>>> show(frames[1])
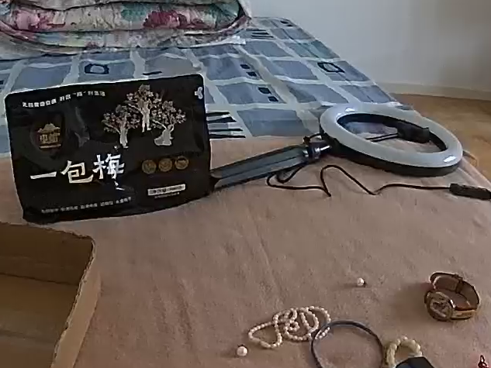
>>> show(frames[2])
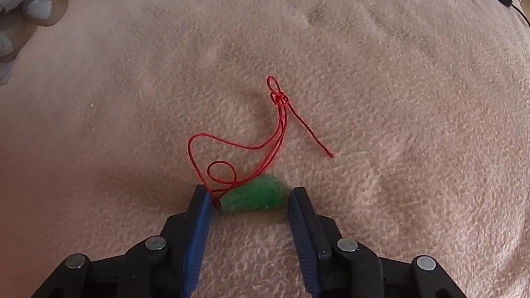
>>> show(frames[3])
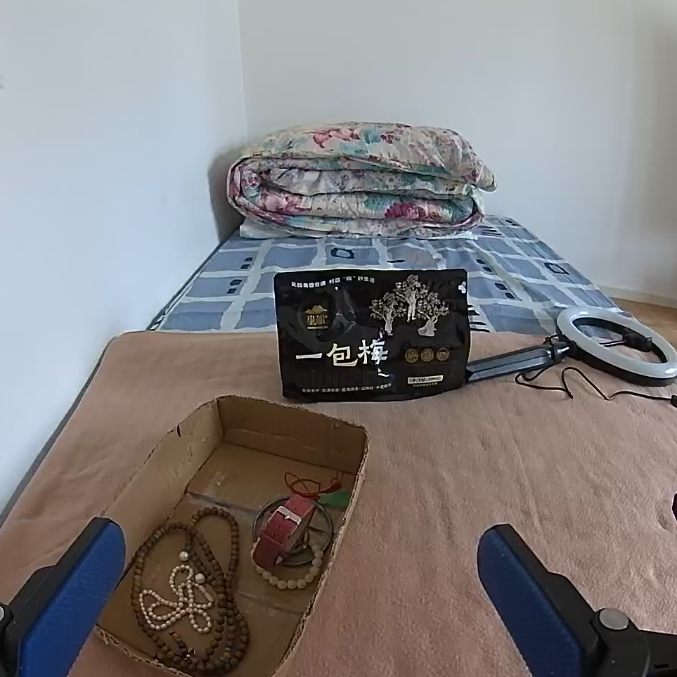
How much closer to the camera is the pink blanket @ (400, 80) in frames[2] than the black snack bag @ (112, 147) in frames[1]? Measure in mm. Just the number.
406
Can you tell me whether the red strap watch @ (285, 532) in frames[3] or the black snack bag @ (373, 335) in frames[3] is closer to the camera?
red strap watch
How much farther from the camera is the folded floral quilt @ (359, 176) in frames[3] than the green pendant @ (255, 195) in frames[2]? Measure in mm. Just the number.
943
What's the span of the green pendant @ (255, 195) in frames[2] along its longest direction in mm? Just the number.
29
